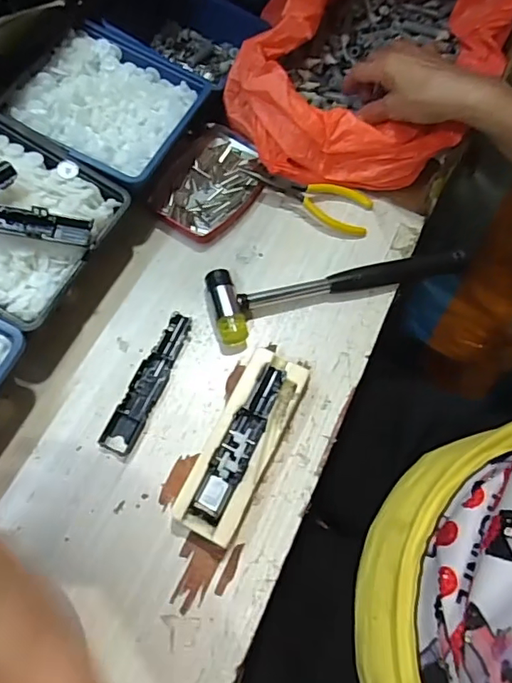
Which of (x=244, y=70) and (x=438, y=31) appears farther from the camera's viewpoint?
(x=438, y=31)

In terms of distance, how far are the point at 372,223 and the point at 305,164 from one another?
0.084 metres

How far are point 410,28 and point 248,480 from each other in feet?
1.576

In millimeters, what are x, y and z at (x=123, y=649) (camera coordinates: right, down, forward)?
(-83, 190, 340)

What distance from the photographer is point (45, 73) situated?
42.7 cm

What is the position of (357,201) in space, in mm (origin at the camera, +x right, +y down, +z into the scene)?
(97, -134, 495)

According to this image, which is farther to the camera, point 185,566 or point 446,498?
point 446,498

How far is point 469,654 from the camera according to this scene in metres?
0.274

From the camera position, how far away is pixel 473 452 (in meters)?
0.446

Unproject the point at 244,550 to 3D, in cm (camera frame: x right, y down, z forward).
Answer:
(-0.9, 14.1, 37.2)

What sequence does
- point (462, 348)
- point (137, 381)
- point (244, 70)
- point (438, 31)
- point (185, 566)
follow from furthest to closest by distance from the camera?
point (462, 348) > point (438, 31) > point (244, 70) > point (137, 381) > point (185, 566)

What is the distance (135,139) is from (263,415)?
0.267 m

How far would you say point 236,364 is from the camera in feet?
1.385

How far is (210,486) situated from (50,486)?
0.116m

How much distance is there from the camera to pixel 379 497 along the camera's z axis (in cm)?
55.5

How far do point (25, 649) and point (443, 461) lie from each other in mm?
337

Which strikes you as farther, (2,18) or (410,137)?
(410,137)

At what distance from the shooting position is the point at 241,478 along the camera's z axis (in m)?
0.367

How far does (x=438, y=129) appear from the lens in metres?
0.468

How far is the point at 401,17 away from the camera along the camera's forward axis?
1.749 feet

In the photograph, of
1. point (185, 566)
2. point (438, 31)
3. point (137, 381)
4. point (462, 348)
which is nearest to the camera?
point (185, 566)

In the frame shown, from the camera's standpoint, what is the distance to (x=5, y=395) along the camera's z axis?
389mm

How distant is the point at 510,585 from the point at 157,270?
324mm
